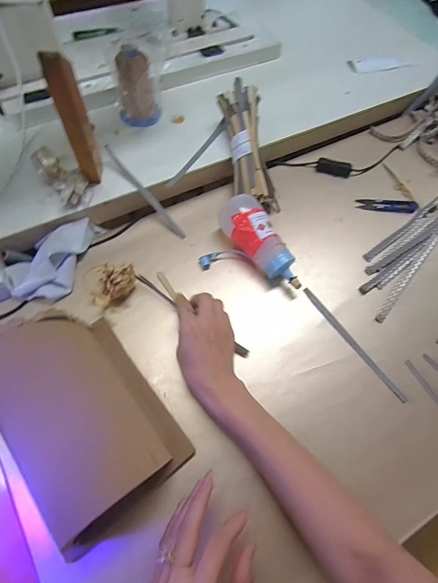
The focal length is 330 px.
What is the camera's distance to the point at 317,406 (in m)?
0.41

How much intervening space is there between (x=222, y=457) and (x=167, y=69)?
654 millimetres

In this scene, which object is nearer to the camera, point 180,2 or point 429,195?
point 429,195

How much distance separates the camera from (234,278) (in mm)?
494

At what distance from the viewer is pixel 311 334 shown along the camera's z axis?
46.2 centimetres

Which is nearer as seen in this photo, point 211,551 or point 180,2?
point 211,551

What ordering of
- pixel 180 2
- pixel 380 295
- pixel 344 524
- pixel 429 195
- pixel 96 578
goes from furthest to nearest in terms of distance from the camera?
pixel 180 2 → pixel 429 195 → pixel 380 295 → pixel 96 578 → pixel 344 524

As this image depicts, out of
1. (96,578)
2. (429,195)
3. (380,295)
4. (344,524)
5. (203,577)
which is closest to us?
(203,577)

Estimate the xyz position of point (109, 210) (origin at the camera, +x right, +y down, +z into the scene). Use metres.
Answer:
(-0.170, -0.126, 0.518)

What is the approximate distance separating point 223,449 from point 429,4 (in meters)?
1.13

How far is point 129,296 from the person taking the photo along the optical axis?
0.47 m

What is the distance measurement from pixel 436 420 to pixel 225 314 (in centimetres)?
29.0

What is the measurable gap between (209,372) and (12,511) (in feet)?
0.83

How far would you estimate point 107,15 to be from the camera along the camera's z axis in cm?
69.3

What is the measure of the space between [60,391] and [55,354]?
0.04m

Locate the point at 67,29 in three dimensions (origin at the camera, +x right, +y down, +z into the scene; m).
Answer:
(-0.307, -0.533, 0.678)

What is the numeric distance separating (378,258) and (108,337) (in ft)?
1.35

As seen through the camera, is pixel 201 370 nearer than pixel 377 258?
Yes

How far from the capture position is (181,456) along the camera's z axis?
37.5 centimetres

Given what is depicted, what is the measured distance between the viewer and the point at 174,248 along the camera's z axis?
51.4 cm

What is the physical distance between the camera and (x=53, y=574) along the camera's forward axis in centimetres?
33.6

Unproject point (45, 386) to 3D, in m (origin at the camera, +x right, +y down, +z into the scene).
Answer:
(-0.172, 0.094, 0.331)

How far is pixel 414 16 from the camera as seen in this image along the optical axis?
2.692ft
